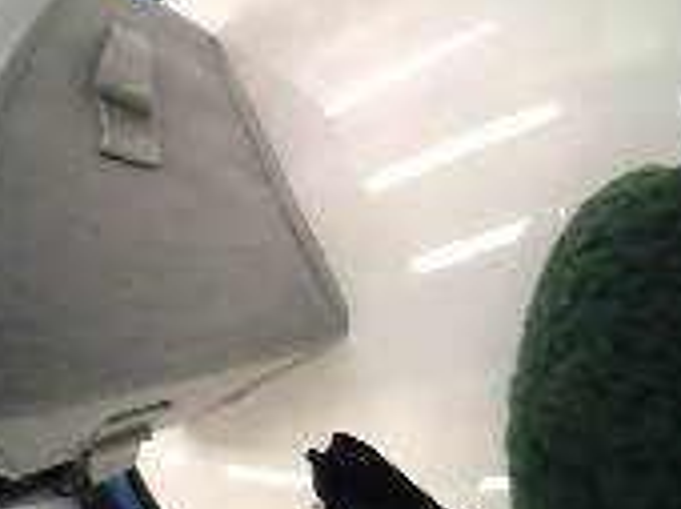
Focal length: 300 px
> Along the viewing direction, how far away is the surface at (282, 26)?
20.9 cm
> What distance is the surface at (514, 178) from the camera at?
11.9 cm
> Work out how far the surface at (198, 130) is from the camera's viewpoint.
14.6 cm
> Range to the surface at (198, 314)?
8.8 cm
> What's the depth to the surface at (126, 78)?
10.8 cm
